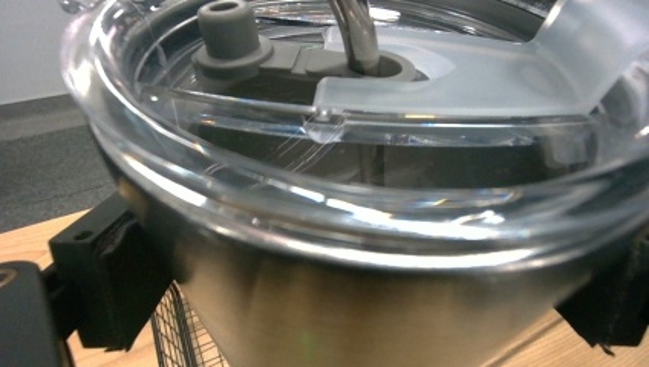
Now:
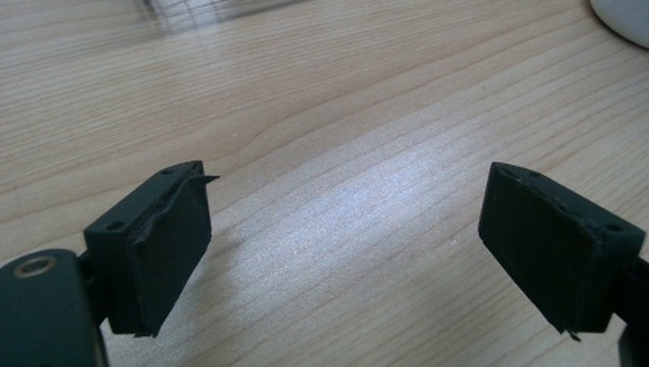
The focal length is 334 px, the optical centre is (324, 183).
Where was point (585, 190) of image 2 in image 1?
out of view
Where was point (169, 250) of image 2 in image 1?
on the gripper
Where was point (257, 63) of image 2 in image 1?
out of view
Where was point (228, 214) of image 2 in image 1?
out of view
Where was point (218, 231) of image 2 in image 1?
out of view
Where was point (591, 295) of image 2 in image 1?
on the gripper
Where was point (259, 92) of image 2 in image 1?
out of view
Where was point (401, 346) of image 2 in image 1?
out of view
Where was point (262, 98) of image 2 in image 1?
out of view
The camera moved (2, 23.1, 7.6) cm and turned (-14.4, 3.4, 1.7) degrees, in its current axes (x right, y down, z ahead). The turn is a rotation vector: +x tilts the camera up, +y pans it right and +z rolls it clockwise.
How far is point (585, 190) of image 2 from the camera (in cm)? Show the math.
In image 1: out of view, so can't triangulate
Depth ~ 14.1 cm
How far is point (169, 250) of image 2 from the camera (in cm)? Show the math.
In image 1: it moves with the camera, so can't triangulate
Depth ~ 7.4 cm
